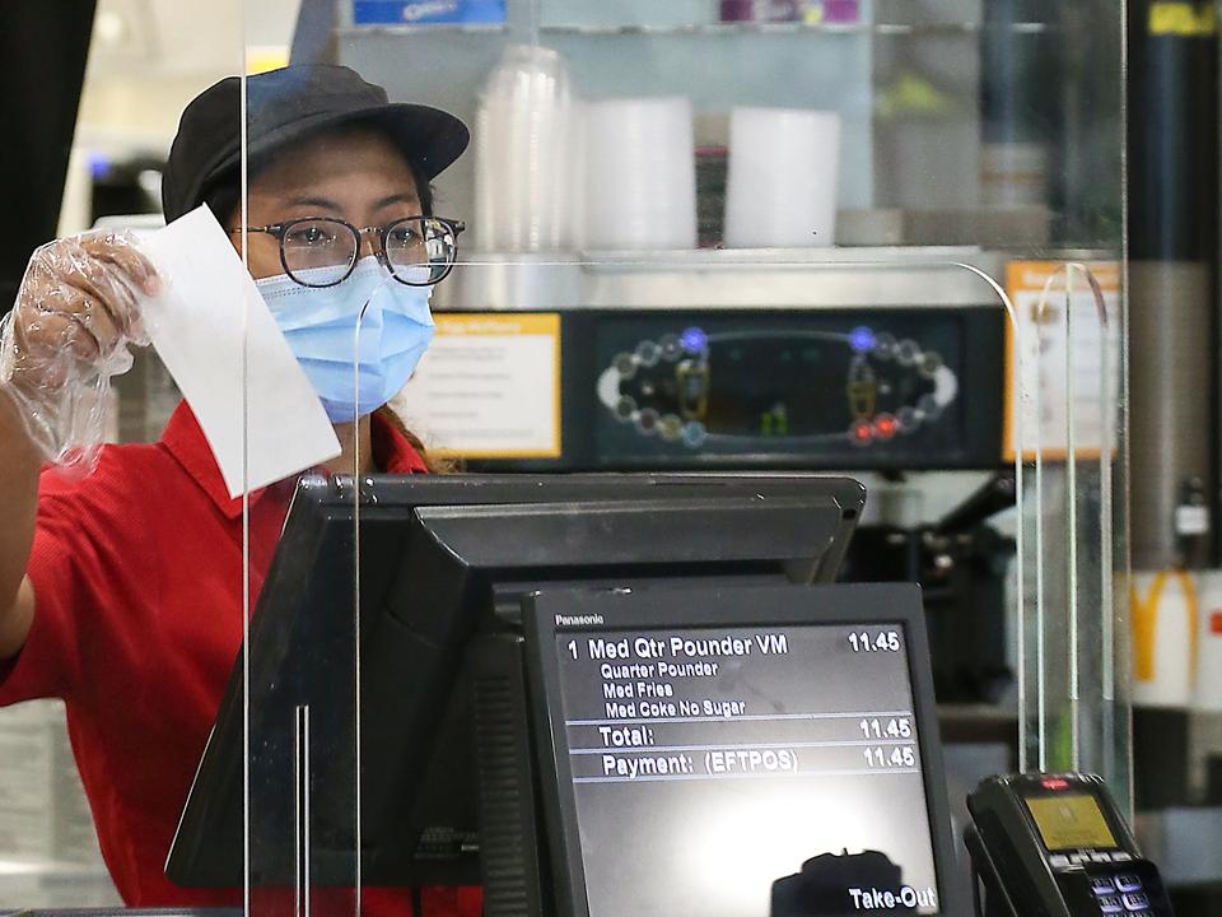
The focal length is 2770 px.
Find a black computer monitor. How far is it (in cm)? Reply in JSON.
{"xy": [428, 637], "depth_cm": 169.0}
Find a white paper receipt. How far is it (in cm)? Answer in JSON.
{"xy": [231, 358], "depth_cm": 168.8}
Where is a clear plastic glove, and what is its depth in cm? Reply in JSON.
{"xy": [69, 341], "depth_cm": 182.1}
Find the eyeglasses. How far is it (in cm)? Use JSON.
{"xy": [344, 247], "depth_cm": 174.8}
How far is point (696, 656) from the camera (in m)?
1.652
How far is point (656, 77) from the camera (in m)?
1.895
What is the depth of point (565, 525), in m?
1.680
